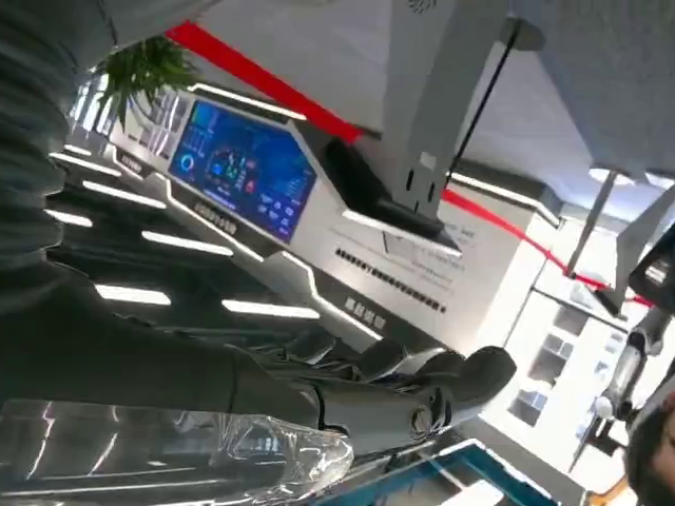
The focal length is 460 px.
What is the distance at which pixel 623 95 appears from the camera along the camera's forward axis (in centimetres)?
223.8

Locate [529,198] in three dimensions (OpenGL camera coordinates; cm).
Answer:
(222.4, 62.6, -512.2)

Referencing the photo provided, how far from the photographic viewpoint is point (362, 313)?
6.514 metres

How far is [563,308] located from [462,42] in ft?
17.444

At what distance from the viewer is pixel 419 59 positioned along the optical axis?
1.053m

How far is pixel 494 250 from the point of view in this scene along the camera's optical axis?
17.502 ft

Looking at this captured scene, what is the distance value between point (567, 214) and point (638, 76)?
12.068ft

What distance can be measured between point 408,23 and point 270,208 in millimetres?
6856

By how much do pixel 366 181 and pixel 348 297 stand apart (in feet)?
18.850

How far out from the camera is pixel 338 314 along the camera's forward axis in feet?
22.352

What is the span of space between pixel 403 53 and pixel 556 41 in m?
1.361

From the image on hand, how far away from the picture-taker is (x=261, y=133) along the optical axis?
7975mm

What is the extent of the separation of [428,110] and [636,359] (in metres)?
1.328

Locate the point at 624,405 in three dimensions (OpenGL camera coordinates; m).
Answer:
(1.095, -0.582, -1.651)

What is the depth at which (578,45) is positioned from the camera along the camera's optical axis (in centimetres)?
198.4

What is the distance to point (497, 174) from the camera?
540.7cm

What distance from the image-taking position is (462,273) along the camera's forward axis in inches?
218.69

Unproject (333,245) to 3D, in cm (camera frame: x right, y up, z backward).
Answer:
(-4.4, 11.9, -704.9)
